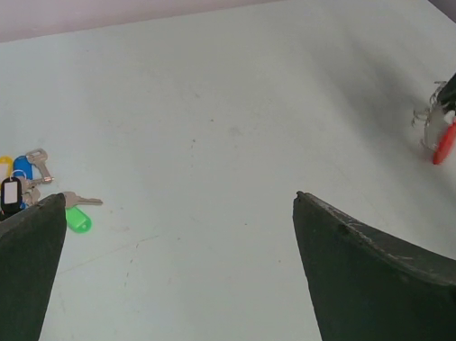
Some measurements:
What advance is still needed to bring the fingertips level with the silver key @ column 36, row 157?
It's 23.1 cm.
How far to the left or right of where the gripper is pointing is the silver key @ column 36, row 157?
18.4 cm left or so.
